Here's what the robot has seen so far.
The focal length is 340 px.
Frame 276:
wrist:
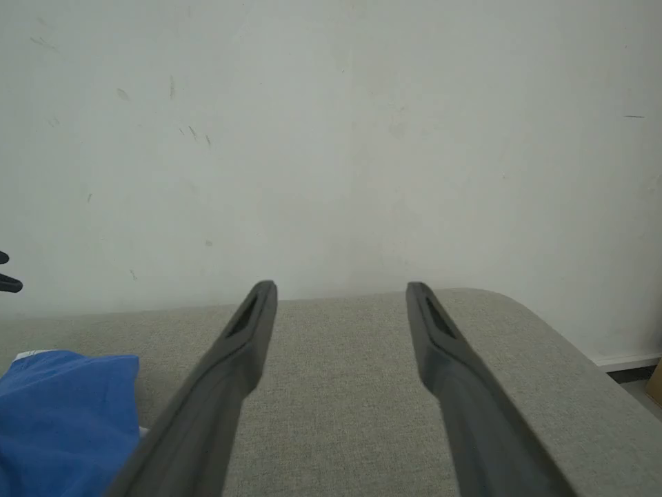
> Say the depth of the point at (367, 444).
242 mm.
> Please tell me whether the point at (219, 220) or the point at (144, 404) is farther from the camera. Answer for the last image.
The point at (219, 220).
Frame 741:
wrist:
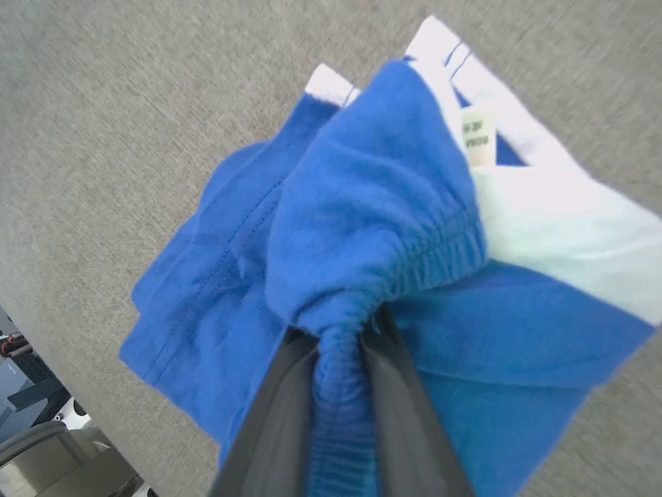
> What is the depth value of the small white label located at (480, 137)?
122 mm.
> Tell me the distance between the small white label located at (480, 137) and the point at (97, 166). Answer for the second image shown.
173 mm.
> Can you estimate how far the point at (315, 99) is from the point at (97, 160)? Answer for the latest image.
113 mm.
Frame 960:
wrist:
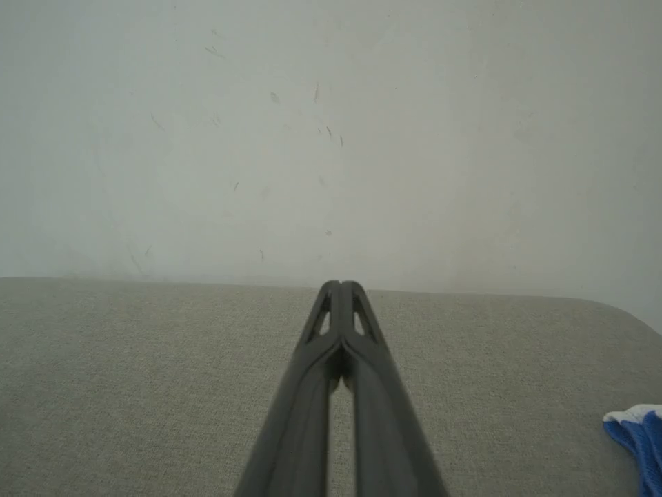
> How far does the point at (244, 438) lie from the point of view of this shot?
258 mm.
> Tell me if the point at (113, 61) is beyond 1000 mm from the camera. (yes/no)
No.
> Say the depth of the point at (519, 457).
238 mm.
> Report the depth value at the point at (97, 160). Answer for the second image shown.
165 mm.
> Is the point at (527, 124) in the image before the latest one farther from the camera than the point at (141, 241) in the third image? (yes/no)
No.
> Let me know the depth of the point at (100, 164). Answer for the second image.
164 mm.
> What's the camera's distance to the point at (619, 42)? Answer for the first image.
436 mm.
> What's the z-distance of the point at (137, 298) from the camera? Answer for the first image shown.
566 mm.
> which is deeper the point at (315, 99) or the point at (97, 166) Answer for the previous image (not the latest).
The point at (97, 166).
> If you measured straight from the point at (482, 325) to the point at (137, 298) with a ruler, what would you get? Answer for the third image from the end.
527 mm.
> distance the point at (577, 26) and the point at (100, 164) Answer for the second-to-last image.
217 mm.
